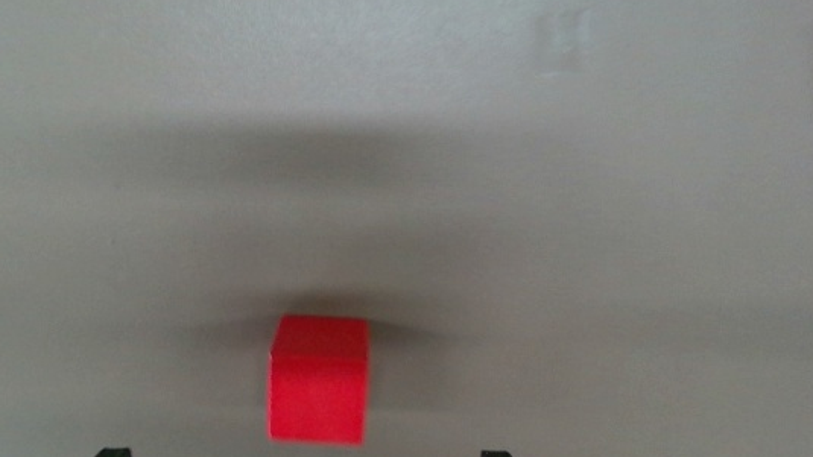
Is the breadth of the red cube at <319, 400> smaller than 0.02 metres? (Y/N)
N
